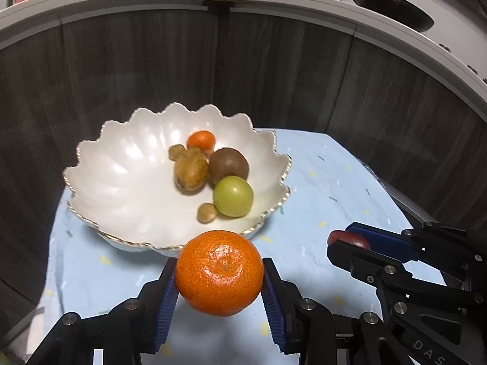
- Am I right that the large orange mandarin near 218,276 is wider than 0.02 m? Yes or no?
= yes
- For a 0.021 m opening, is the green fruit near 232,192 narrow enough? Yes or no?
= no
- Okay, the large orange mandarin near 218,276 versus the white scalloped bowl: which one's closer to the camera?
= large orange mandarin
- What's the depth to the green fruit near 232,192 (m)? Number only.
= 0.243
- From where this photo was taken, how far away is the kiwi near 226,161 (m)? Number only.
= 0.273
